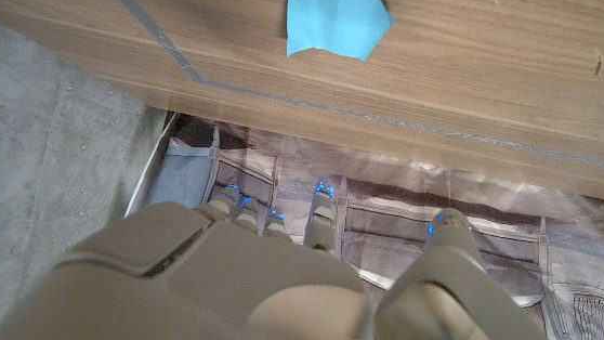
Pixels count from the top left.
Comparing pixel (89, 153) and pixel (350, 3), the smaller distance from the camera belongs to pixel (350, 3).
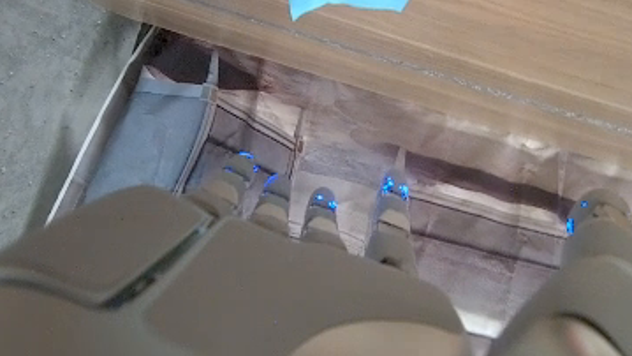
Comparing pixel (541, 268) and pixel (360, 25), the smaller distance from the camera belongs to pixel (360, 25).
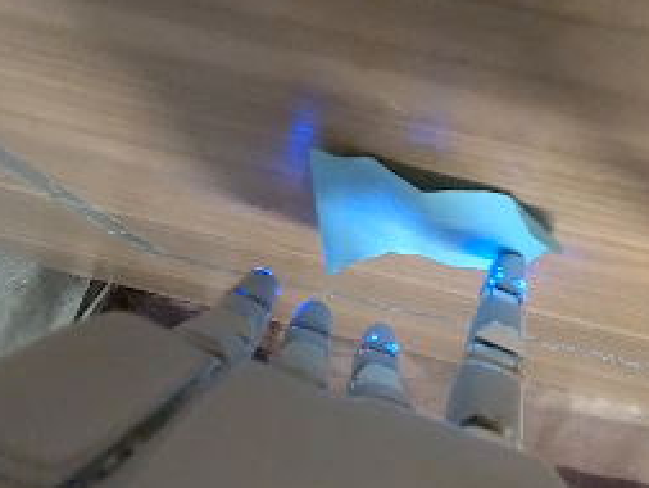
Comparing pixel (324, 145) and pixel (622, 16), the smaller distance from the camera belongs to pixel (622, 16).
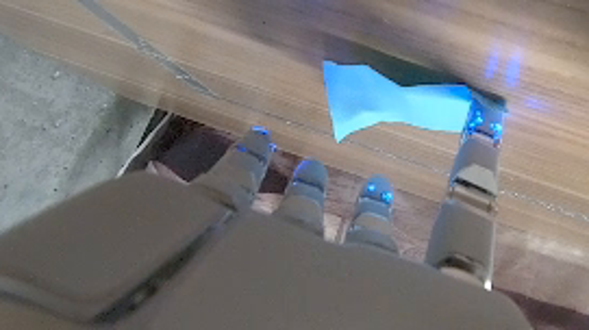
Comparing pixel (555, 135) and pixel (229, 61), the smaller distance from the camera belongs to pixel (555, 135).
